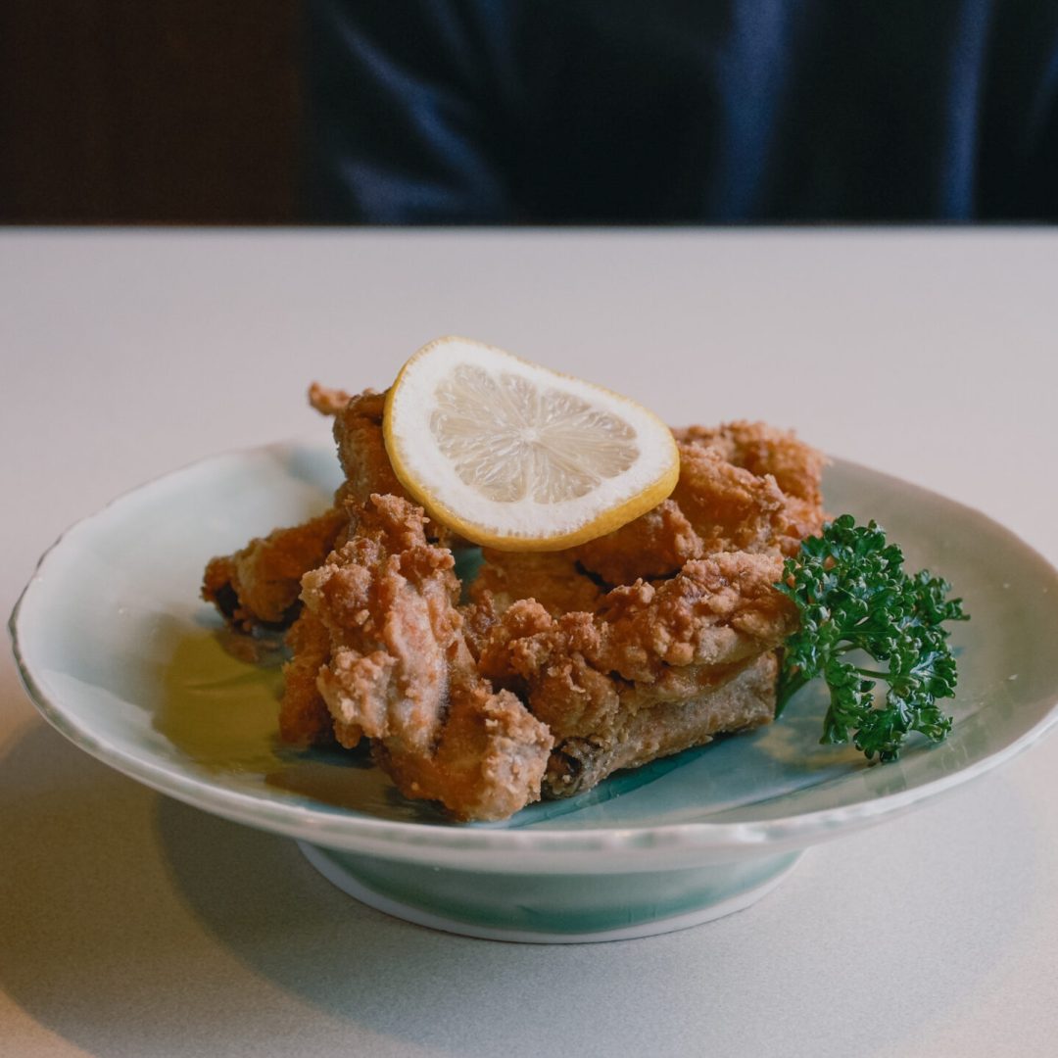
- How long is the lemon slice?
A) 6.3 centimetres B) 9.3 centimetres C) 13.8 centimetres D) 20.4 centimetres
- A) 6.3 centimetres
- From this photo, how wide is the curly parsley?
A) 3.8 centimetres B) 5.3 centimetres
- A) 3.8 centimetres
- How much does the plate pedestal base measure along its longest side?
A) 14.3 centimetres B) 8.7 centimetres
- B) 8.7 centimetres
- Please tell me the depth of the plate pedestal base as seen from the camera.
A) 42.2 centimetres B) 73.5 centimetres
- A) 42.2 centimetres
